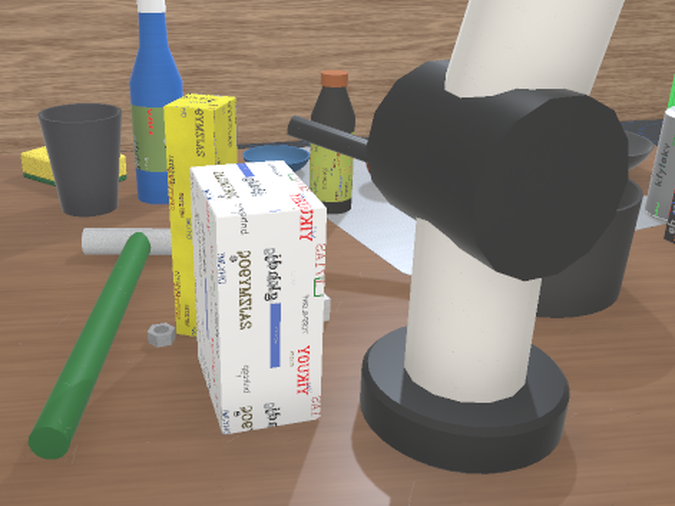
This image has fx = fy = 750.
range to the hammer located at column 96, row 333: 22 in
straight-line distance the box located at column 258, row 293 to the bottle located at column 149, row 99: 17 in
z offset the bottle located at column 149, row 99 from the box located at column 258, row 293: 14 in
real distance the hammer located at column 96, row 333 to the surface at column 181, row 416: 4 in
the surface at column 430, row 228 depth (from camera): 18 in
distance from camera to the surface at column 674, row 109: 33 in
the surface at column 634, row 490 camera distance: 18 in
